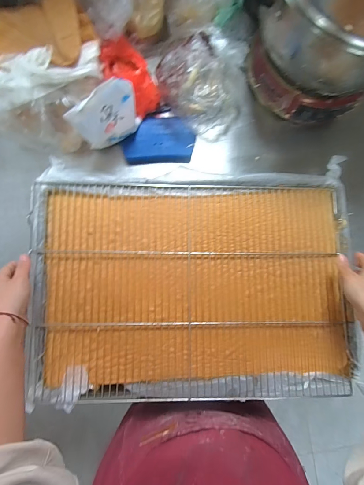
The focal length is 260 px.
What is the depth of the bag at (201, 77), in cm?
52.1
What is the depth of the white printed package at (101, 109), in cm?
48.1
